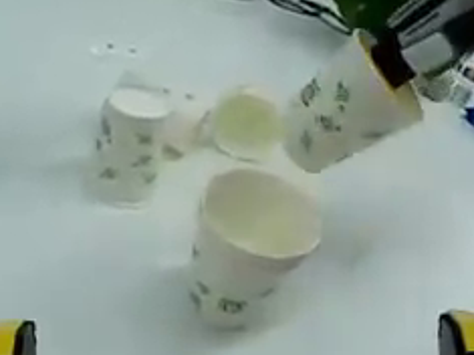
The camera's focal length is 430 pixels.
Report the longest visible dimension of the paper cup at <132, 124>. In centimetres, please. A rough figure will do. 10 centimetres
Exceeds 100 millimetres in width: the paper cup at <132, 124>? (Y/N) N
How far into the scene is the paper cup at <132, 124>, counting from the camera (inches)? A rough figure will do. 12 inches
